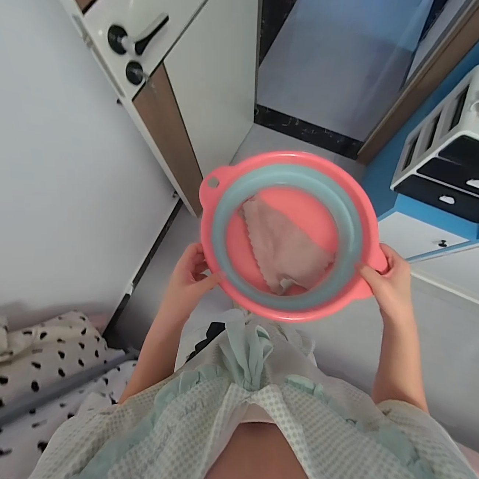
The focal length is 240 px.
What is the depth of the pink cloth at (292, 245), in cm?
43.1
